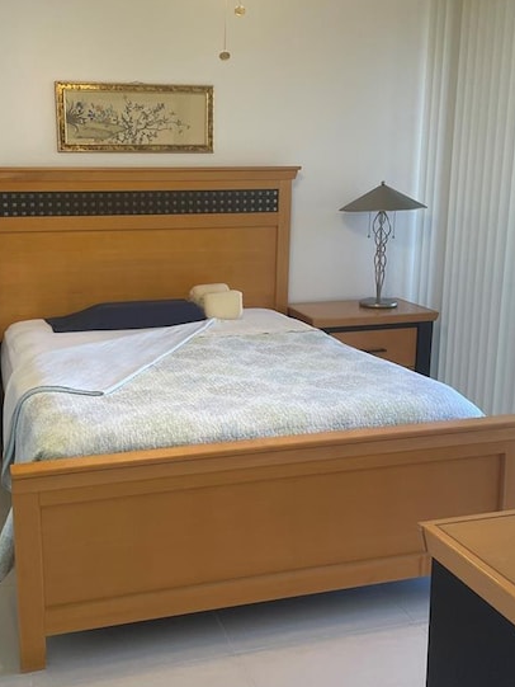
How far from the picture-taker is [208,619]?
2.53 meters

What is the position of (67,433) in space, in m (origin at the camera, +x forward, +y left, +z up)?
(2.31, 0.56, -0.27)

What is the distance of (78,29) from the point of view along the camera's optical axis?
3.99 meters

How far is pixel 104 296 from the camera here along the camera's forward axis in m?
4.19

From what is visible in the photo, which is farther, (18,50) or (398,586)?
(18,50)

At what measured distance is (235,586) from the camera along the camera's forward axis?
2425mm

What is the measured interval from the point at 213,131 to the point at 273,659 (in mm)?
2904

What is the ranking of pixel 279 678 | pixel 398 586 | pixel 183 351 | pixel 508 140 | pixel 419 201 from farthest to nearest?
1. pixel 419 201
2. pixel 508 140
3. pixel 183 351
4. pixel 398 586
5. pixel 279 678

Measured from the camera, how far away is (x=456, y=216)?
445cm

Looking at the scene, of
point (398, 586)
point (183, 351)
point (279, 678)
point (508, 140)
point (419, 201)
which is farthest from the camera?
point (419, 201)

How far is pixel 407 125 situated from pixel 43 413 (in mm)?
3108

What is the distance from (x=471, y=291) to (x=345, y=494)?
219cm

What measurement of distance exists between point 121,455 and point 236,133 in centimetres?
261

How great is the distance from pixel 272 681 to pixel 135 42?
3.21 m

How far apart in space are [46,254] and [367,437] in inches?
88.7

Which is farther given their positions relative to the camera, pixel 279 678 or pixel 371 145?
pixel 371 145

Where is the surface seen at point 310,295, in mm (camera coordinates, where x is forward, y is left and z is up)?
(4716, -309, 286)

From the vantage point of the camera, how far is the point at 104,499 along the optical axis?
7.32 ft

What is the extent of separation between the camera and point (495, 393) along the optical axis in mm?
4159

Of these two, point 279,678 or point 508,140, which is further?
point 508,140

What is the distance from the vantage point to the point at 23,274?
402cm

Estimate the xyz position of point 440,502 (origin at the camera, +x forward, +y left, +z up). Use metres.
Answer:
(2.62, -0.60, -0.52)

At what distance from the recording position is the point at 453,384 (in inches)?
178
